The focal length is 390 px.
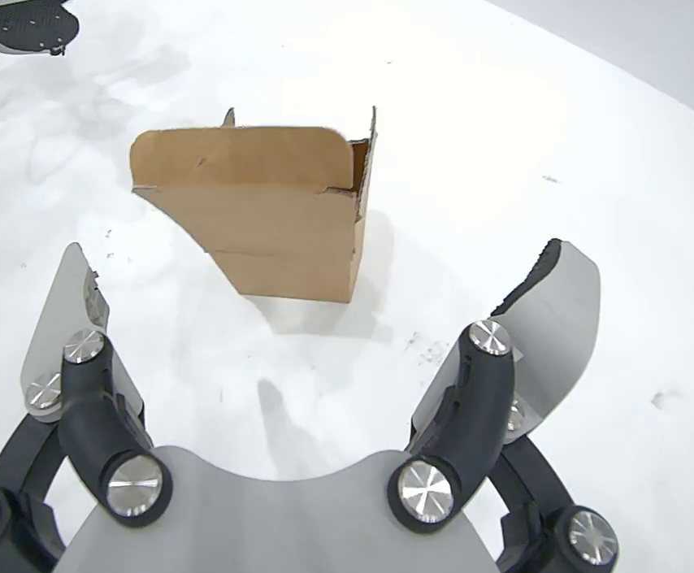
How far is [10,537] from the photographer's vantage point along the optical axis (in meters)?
0.064

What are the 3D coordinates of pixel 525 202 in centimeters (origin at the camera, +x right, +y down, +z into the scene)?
(13.2, -6.1, 30.5)

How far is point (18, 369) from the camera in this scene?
26.5cm

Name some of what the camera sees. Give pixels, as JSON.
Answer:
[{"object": "carton", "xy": [271, 220]}]

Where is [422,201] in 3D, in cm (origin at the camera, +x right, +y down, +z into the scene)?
(5.6, -6.2, 30.6)

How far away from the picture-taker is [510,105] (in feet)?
1.108

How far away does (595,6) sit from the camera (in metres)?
1.265

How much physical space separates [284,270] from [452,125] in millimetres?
210

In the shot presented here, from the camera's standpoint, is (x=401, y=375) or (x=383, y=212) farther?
(x=383, y=212)

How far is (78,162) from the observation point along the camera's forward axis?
32.6 cm

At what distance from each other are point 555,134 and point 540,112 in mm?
25

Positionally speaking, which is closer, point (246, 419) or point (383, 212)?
point (246, 419)

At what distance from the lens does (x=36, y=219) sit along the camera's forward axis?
0.306m

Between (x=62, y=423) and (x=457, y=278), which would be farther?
(x=457, y=278)

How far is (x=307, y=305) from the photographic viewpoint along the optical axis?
0.279 m

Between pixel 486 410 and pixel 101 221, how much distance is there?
1.075 feet

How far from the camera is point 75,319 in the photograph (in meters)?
0.094

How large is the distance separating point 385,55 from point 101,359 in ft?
1.236
